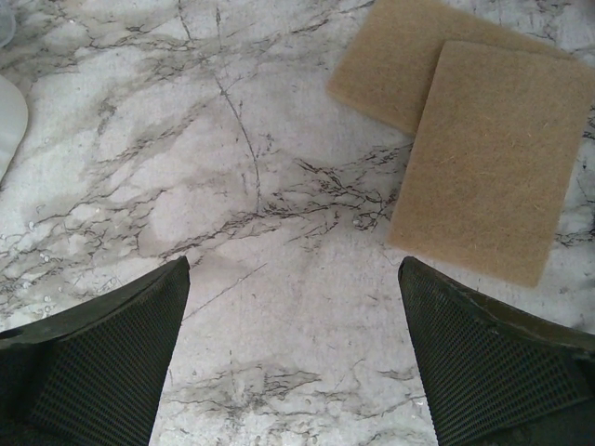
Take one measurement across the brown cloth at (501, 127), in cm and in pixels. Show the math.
Actual size: about 14.7 cm
Endpoints: (461, 265), (524, 52)
Size in the image = sqrt((524 - 461)^2 + (265 - 52)^2) = 222 px
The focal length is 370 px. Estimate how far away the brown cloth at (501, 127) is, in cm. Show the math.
Depth = focal length * actual size / size in the image = 370 * 14.7 / 222 = 24.5 cm
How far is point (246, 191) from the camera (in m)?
0.276
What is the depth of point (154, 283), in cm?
11.3
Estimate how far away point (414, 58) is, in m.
0.262
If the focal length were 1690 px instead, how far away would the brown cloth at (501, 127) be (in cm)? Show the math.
Depth = focal length * actual size / size in the image = 1690 * 14.7 / 222 = 111.9 cm
